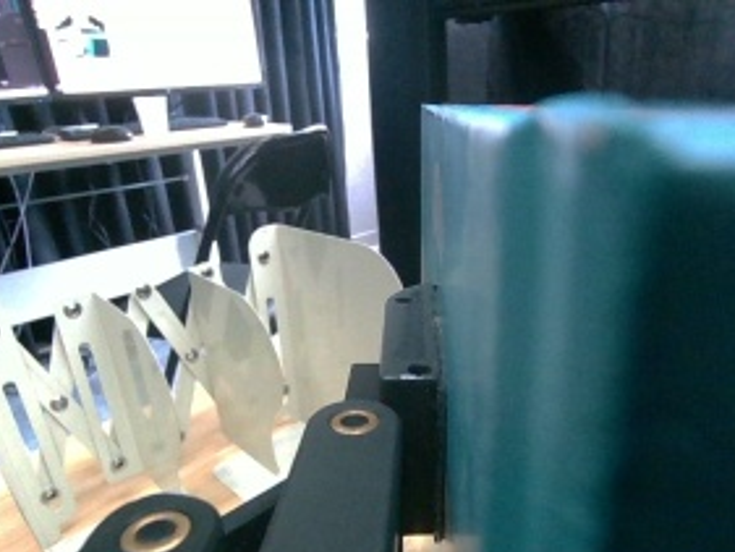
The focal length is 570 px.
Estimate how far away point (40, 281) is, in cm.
165.4
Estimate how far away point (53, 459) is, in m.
0.353
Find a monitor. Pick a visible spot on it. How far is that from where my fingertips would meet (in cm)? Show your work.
Where the fingertips would meet: at (459, 352), depth ≈ 11.4 cm
Monitor: at (126, 45), depth ≈ 165.1 cm
Ahead = object depth - fingertip depth = 165.1 - 11.4 = 153.7 cm
Right of the fingertips ≈ -84.1 cm
Down from the fingertips ≈ -79.6 cm
Total distance = √(ahead² + right² + down²) = √(153.7² + (-84.1)² + (-79.6)²) = 192.4 cm
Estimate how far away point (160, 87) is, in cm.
173.7
